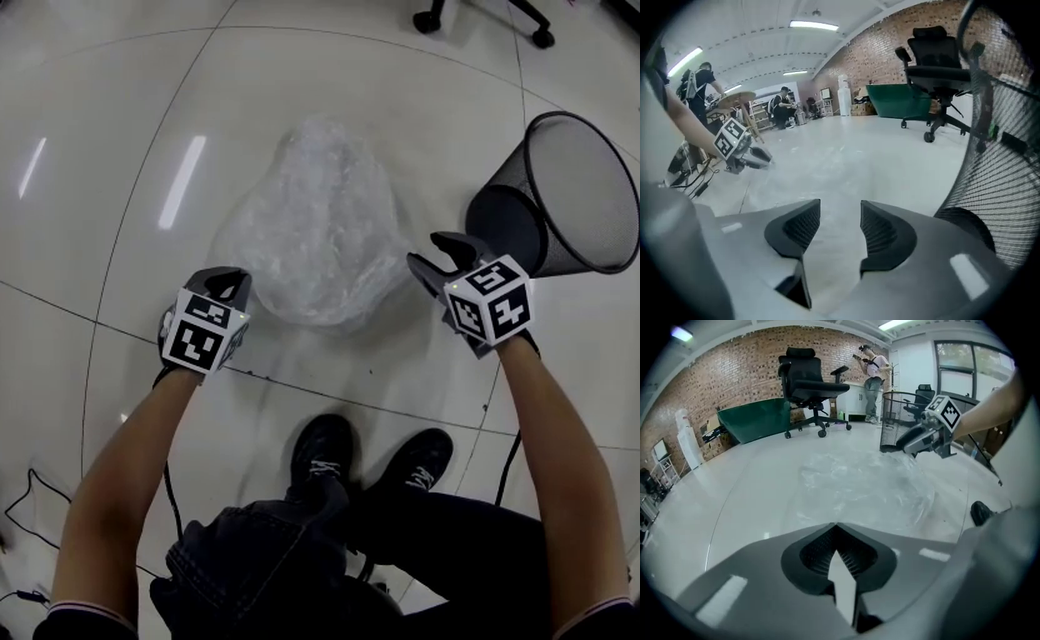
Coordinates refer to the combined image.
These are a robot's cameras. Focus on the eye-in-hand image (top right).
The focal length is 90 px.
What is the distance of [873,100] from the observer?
1.533m

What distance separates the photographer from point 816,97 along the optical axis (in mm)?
4891

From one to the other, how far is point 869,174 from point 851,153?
174 mm

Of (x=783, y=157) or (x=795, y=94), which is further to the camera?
(x=795, y=94)

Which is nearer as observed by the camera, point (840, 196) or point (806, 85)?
point (840, 196)

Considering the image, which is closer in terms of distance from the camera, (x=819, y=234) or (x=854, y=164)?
(x=819, y=234)

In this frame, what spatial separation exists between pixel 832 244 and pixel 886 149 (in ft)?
1.415

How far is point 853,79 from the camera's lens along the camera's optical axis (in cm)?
237.7

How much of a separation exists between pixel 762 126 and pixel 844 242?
5.622m

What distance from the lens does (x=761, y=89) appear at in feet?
11.478

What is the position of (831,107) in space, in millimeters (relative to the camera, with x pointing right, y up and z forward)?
(-365, 2242, 4005)

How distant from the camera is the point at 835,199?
22.3cm

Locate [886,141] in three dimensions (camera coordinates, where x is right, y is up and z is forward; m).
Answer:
(0.279, 0.097, 0.530)

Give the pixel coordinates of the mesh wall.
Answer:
[996,156]

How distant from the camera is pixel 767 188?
277 mm

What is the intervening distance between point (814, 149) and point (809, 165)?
0.180m

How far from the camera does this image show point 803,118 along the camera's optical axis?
229.0 centimetres

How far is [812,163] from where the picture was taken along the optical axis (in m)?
0.401
